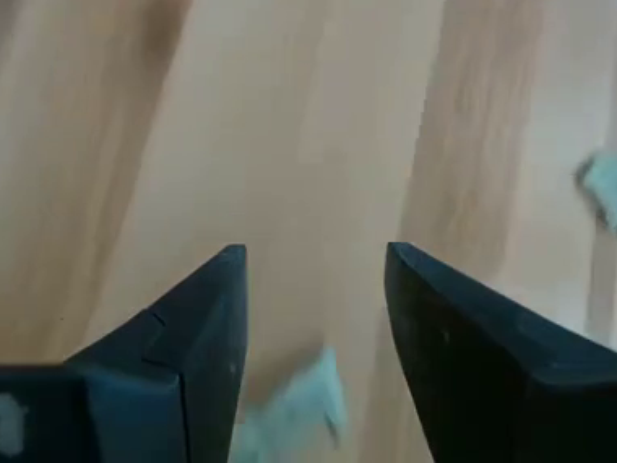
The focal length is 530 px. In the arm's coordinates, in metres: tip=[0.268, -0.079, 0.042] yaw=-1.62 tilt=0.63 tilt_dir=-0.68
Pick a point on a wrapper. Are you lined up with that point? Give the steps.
Wrapper: pixel (291, 406)
Where the gripper would land if lowered vertically: (243, 265)
Offset right in the picture ≈ 0.016 m
Offset up in the picture ≈ -0.042 m
Picture right, in the arm's axes = (cos(yaw), sin(yaw)) = (cos(-1.62), sin(-1.62)) = (-0.049, -0.999)
Picture up, in the arm's axes = (-sin(yaw), cos(yaw)) = (0.999, -0.049)
Move = offset right × picture right + offset up × picture up = 0.016 × (-0.049, -0.999) + (-0.042) × (0.999, -0.049) = (-0.043, -0.014) m
New position = tip + move = (0.268, -0.079) + (-0.043, -0.014) = (0.225, -0.093) m
Distance to move = √((-0.043)² + (-0.014)²) = 0.045 m
Lined up (within 0.02 m)? 0.045 ≥ 0.02, so no
